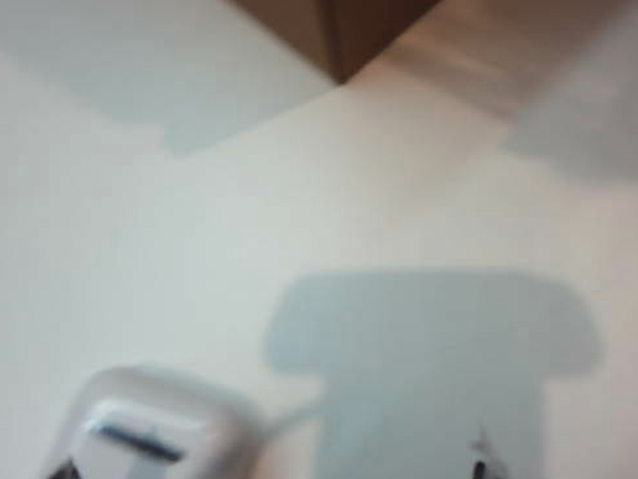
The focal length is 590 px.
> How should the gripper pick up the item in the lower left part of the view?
Close the jaws gently on its opposite sides, since its surface looks smooth and could slip.
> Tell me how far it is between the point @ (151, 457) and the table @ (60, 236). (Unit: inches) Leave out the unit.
3.3
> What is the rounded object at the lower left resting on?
It is resting on a pale, flat surface.
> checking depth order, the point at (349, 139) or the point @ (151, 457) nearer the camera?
point @ (151, 457)
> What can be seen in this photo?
A rounded grey-white object, a brown box-like corner, a pale surface, shadows and dark tips at the bottom edge.
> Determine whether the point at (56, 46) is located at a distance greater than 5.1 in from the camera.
Yes.
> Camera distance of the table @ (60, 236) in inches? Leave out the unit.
7.3
